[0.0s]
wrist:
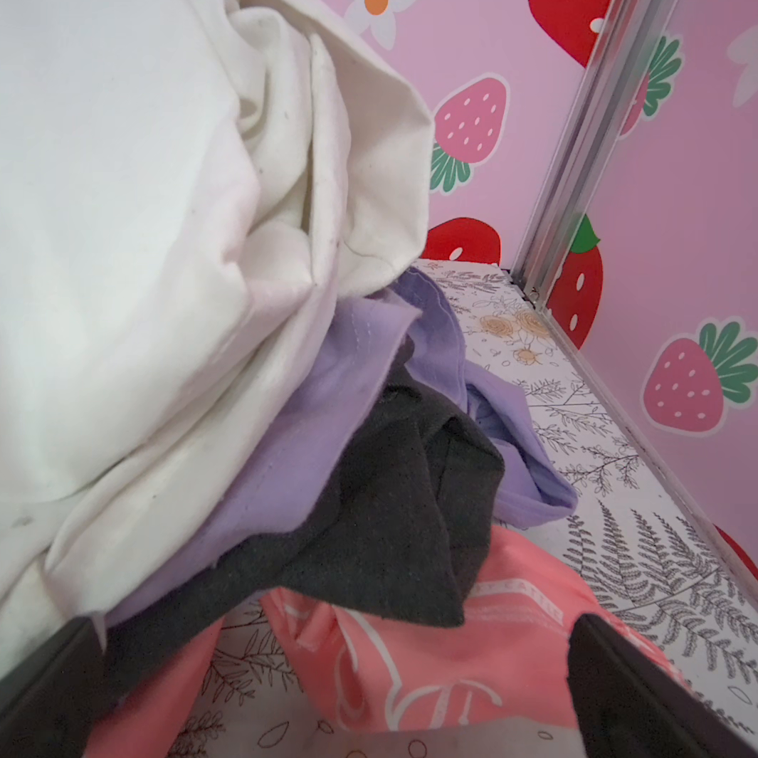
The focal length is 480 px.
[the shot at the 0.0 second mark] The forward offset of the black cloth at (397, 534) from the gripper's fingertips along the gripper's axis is 0.044 m.
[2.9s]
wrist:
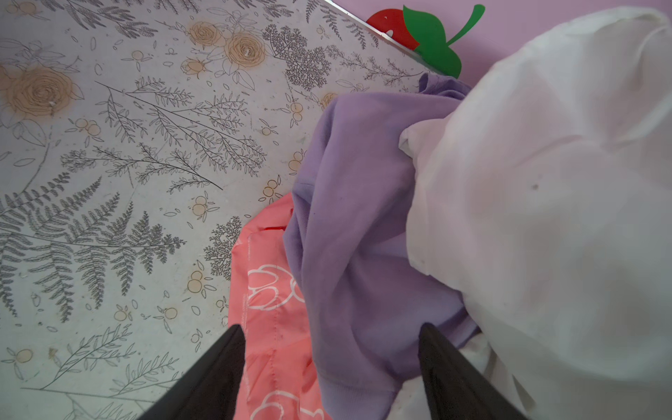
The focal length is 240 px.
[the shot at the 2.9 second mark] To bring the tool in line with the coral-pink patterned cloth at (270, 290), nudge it left.
